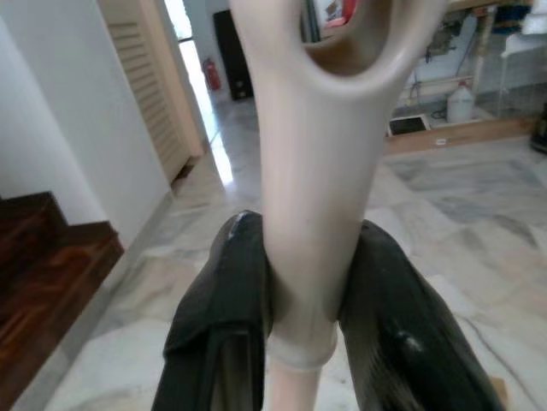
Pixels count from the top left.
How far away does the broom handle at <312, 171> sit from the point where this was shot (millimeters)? 60 millimeters
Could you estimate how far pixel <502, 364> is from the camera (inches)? 33 inches
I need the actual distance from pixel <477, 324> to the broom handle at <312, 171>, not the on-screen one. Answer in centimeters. 106 centimeters
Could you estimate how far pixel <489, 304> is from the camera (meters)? 0.95 meters
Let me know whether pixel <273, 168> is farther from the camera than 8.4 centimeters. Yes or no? No
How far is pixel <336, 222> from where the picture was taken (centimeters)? 7 centimeters
